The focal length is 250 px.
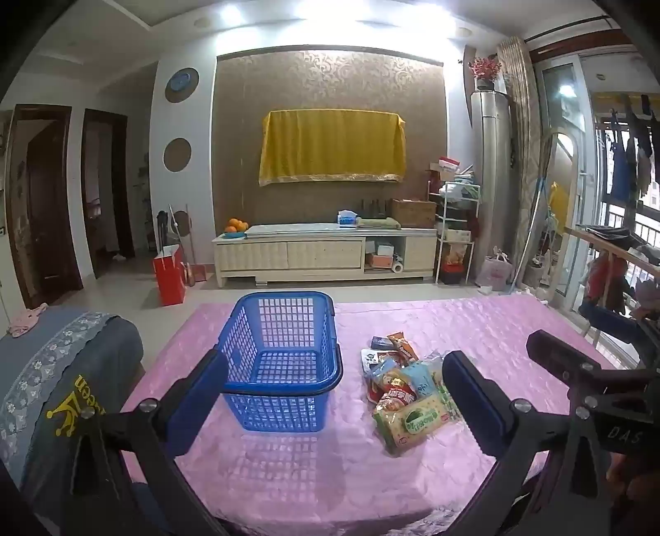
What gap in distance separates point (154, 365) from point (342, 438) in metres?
0.422

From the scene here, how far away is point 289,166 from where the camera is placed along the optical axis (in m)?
1.830

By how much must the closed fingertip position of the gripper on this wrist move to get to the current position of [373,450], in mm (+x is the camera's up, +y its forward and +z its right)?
(-215, 166, 58)

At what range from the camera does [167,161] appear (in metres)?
1.743

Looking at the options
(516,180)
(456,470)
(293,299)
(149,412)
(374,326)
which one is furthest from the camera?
(516,180)

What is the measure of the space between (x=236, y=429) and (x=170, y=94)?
260.8cm

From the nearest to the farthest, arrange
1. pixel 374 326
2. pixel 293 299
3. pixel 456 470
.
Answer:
pixel 456 470, pixel 293 299, pixel 374 326

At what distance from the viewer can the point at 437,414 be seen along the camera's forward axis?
1.069ft

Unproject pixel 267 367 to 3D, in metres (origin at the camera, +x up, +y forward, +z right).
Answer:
(-0.183, 0.468, -0.132)

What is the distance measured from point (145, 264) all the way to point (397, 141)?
293.5 cm

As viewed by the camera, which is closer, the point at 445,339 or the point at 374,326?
the point at 445,339

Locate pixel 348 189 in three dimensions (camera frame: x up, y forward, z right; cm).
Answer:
(71.6, 200.1, 12.6)

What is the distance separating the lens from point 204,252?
2086 mm

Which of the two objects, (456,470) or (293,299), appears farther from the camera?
(293,299)

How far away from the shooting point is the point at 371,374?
1.350ft

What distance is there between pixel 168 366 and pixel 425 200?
7.135 feet

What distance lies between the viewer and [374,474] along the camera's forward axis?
0.258 m

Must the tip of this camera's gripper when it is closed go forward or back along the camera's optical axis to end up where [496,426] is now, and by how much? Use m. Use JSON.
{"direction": "back", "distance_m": 0.072}

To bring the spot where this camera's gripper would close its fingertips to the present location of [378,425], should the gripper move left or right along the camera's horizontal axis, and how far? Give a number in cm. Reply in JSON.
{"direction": "right", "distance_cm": 6.7}

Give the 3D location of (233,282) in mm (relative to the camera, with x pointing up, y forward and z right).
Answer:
(-54, 1937, -810)

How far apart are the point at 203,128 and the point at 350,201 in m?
1.457

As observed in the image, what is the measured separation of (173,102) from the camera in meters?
1.534

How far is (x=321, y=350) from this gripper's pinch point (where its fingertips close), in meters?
0.380

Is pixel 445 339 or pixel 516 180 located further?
pixel 516 180

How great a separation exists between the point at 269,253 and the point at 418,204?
3.854 ft

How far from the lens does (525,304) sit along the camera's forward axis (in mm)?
678

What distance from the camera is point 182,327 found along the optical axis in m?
0.580
